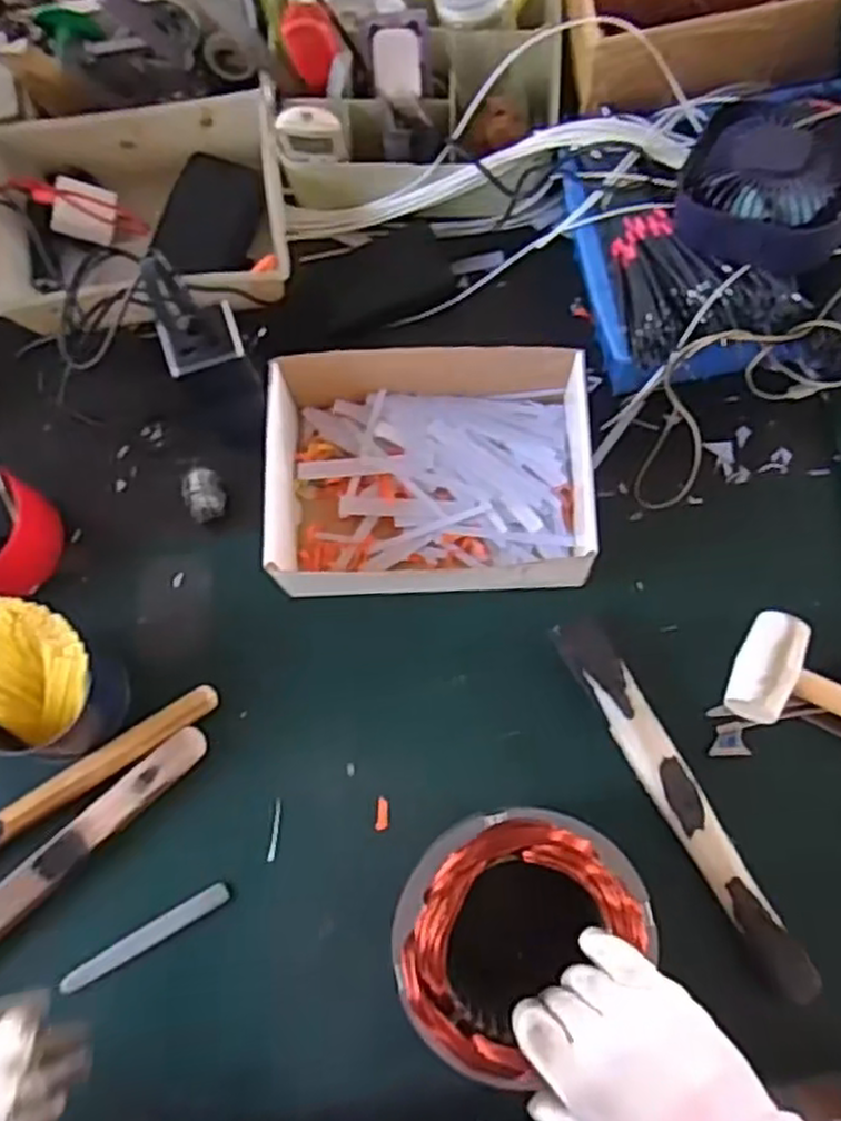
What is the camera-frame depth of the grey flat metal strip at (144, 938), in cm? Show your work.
Opposite edges: (58, 990), (230, 888)
Actual size across the view ≈ 14.7 cm
Size in the image = sqrt((230 - 58)^2 + (990 - 888)^2) = 200 px
Focal length ≈ 840 px
Depth = focal length * actual size / size in the image = 840 * 14.7 / 200 = 61.7 cm
